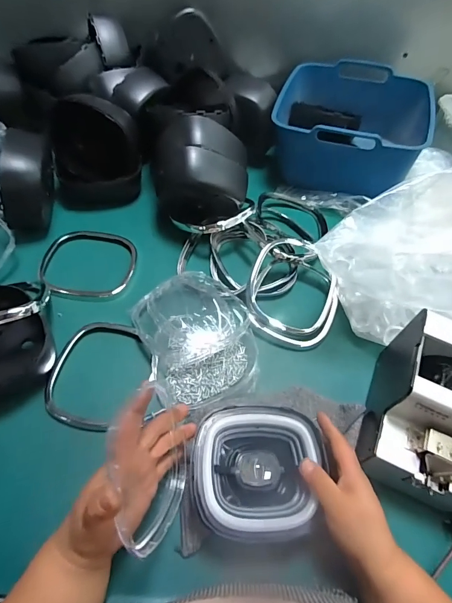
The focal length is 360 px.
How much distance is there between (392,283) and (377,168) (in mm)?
264

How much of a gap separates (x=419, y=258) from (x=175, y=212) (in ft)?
1.388

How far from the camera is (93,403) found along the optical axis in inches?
20.43

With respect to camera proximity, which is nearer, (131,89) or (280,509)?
(280,509)

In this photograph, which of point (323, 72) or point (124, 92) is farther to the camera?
point (323, 72)

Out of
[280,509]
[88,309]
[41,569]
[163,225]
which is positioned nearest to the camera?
[41,569]

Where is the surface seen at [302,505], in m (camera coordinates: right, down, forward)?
(0.082, 0.218, 0.386)

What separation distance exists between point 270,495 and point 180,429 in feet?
0.398

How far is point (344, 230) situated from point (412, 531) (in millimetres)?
393

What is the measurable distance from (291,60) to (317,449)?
0.912 meters

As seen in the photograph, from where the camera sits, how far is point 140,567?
1.312 feet

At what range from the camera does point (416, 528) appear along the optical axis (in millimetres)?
452

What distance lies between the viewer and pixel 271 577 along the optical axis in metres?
0.413

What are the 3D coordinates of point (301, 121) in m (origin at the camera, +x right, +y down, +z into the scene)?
(0.167, -0.396, 0.800)

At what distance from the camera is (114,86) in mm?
707

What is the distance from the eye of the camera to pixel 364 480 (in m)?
0.385

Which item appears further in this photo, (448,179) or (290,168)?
(290,168)

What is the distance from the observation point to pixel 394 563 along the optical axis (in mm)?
345

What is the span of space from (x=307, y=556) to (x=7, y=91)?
2.956 ft

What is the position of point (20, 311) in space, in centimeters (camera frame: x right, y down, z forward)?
(-28.5, 1.4, 51.3)

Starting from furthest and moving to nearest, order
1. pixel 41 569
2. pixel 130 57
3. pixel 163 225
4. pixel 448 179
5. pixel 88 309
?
1. pixel 130 57
2. pixel 163 225
3. pixel 88 309
4. pixel 448 179
5. pixel 41 569

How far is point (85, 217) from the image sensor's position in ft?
2.320

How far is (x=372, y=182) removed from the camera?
0.700 metres
